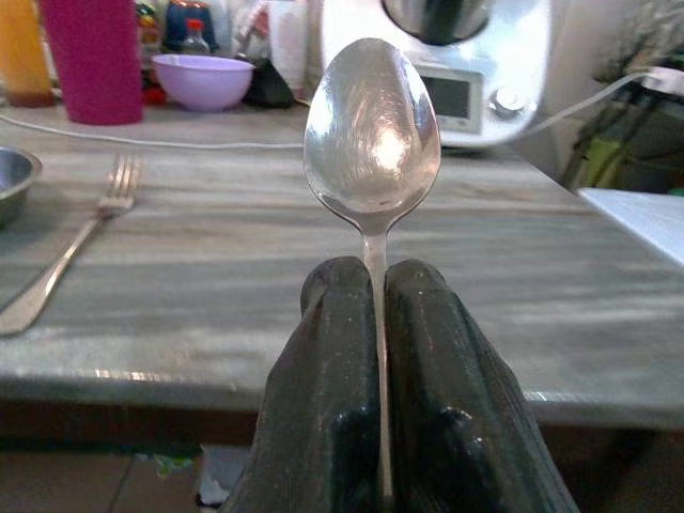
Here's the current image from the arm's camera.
> Determine whether the surface at x=512, y=31 is positioned at a distance of less than 40 cm from the camera. Answer in JSON.
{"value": false}
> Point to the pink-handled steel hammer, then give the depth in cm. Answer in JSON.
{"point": null, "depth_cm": null}
> Distance, the surface at x=134, y=494 to the surface at x=190, y=316? (in cm) Answer in JSON.
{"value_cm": 83.6}
